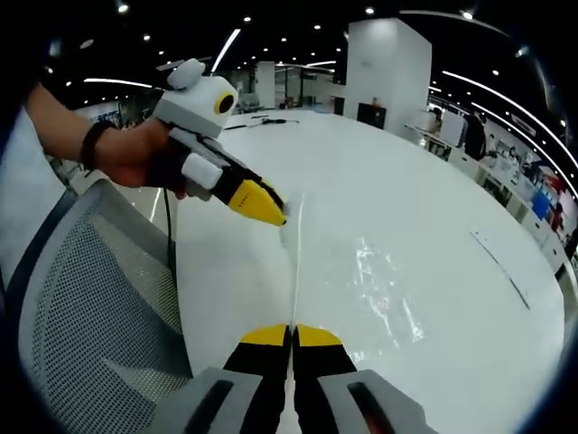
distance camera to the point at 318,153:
57.5 centimeters
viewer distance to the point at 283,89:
421.2 centimeters
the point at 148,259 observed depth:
21.8 centimeters
